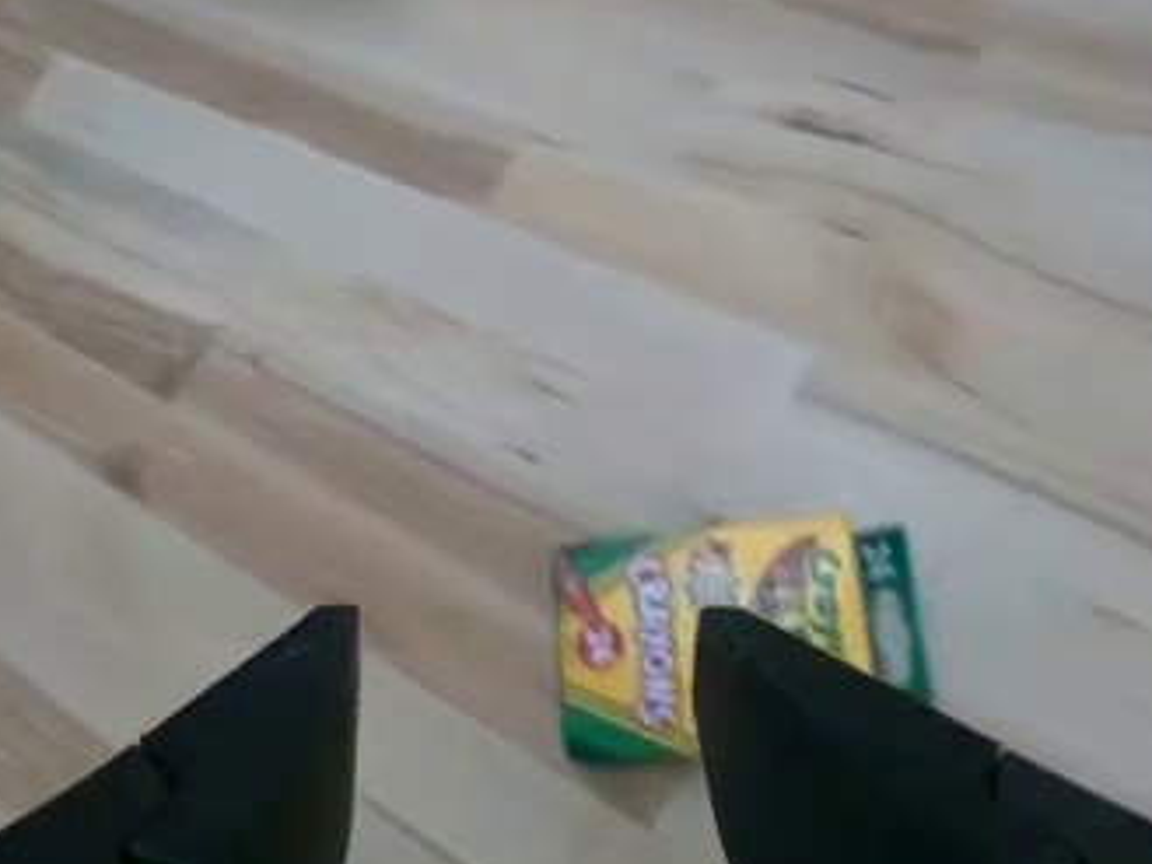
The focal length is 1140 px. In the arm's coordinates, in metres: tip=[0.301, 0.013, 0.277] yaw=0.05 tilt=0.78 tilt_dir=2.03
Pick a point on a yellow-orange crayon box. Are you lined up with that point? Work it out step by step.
Yellow-orange crayon box: at (775, 568)
Spot straight below the gripper: (790, 798)
Error right in the image ≈ 0.005 m
Error up in the image ≈ 0.069 m
Image right, in the arm's axes = (cos(yaw), sin(yaw)) = (cos(0.05), sin(0.05)) = (0.999, 0.050)
Image up, in the arm's axes = (-sin(yaw), cos(yaw)) = (-0.050, 0.999)
Move = error right × image right + error up × image up = 0.005 × (0.999, 0.050) + 0.069 × (-0.050, 0.999) = (0.002, 0.069) m
Target = tip + move = (0.301, 0.013) + (0.002, 0.069) = (0.303, 0.082) m
Distance to move = √(0.002² + 0.069²) = 0.069 m
Lined up (within 0.02 m)? 0.069 ≥ 0.02, so no
